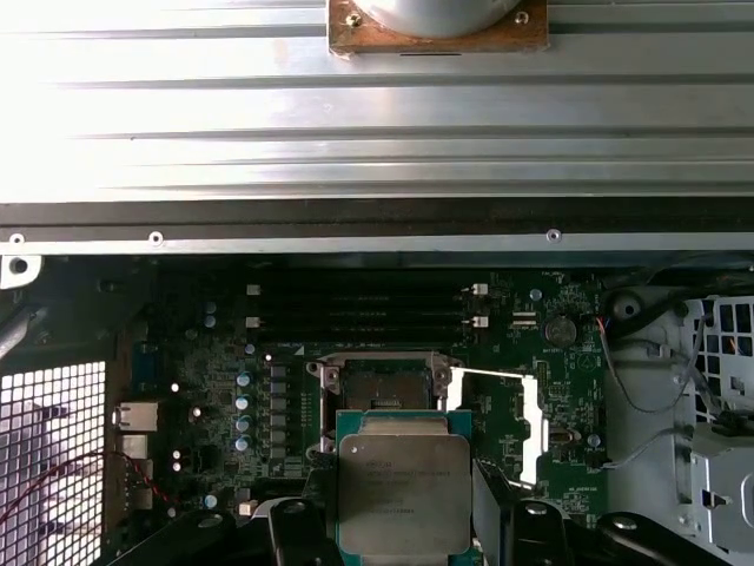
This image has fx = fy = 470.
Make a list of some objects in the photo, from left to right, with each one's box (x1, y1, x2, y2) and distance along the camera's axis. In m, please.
1. green computer motherboard: [133, 265, 608, 526]; 0.306 m
2. black RAM slot: [250, 291, 464, 309]; 0.307 m
3. black RAM slot: [250, 271, 470, 296]; 0.309 m
4. black RAM slot: [252, 325, 464, 343]; 0.303 m
5. black RAM slot: [254, 310, 465, 327]; 0.305 m
6. black RAM slot: [259, 318, 463, 333]; 0.306 m
7. white metal grille: [686, 297, 754, 422]; 0.278 m

